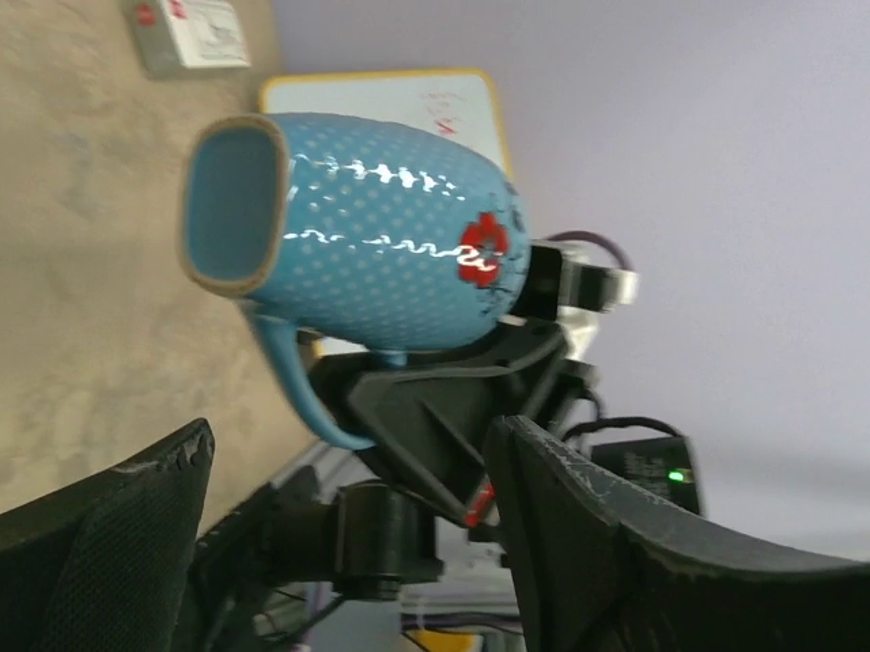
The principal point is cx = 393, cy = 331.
> Output the position of the mug minus the position of the fingertips, along camera axes x right, y down, z forward, in metres.
(-0.003, -0.054, 0.016)
> how far away is the handle from the gripper's fingertips in x, y and z? use metres and camera axes x right, y down, z forward, measuring from the fingertips.
(-0.028, -0.025, 0.028)
